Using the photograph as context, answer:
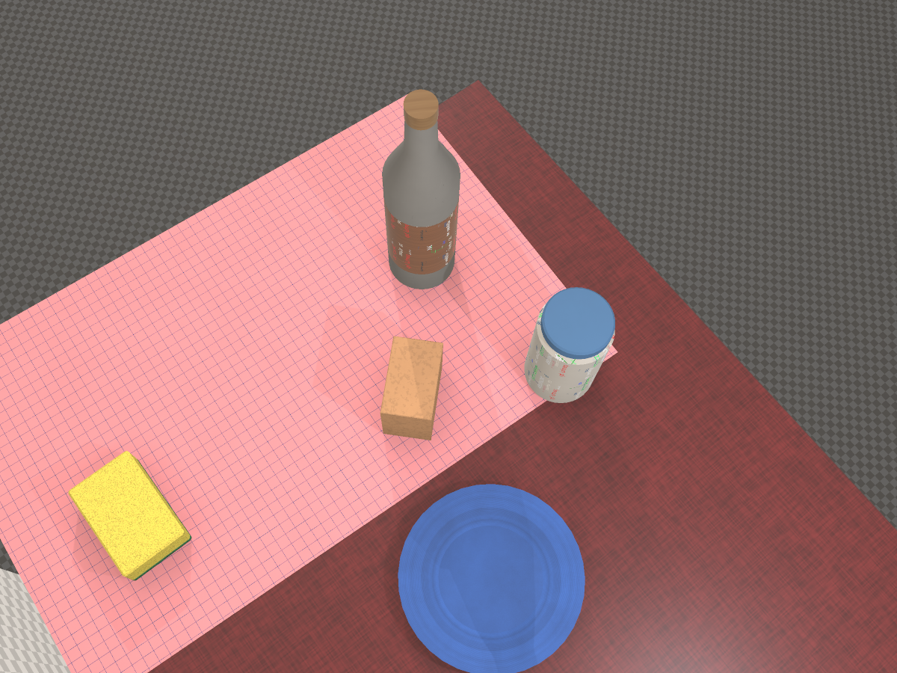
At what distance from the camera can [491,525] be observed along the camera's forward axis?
3.200 ft

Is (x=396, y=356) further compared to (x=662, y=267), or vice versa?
(x=662, y=267)

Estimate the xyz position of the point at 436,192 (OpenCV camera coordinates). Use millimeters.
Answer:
(-12, -136, 892)

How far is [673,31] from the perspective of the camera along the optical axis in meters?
2.00

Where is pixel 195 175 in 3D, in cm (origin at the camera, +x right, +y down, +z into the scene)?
(-49.3, -31.4, 184.1)

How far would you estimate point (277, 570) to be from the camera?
957mm

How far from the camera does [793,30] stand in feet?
6.57

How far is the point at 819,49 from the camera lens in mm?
1987

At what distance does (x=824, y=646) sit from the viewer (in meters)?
0.94

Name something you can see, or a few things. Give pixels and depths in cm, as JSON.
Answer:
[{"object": "sponge", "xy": [129, 516], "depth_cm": 93.7}, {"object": "bottle", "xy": [421, 198], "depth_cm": 89.2}]

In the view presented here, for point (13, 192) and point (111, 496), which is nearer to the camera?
point (111, 496)

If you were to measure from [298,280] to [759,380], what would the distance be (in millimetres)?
984

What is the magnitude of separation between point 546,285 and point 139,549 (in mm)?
517

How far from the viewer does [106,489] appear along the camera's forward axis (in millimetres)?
946

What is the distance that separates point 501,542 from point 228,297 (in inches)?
16.00

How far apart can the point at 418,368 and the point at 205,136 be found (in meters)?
1.11

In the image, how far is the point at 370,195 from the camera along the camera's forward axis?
1.12 meters

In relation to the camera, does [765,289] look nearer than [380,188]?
No
